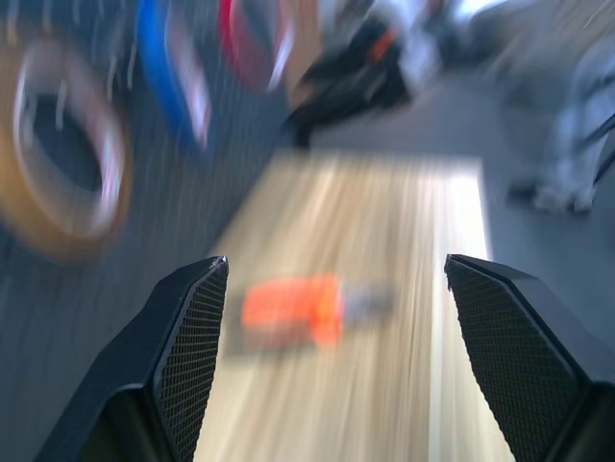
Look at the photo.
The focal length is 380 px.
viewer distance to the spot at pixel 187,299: 7 centimeters
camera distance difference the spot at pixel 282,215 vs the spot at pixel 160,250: 15 centimeters
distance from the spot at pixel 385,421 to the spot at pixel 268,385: 9 centimeters
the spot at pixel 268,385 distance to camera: 30 centimeters
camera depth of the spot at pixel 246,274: 40 centimeters
